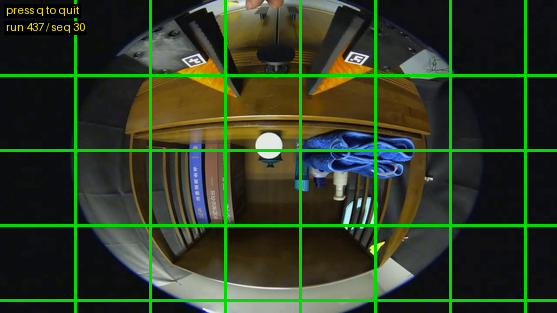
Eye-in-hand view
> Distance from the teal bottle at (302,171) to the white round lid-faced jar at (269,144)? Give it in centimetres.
20.0 cm
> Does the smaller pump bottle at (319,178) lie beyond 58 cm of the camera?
no
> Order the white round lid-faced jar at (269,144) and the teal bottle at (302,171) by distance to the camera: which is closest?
the white round lid-faced jar
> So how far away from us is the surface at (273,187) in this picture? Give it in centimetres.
50.2 cm
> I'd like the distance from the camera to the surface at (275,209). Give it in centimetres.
49.9 cm
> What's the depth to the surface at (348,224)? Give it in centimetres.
40.6 cm
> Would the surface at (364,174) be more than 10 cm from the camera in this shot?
yes
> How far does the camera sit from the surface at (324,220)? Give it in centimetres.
48.8 cm
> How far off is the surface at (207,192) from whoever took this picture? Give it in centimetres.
34.3 cm
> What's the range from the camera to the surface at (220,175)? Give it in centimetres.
34.8 cm
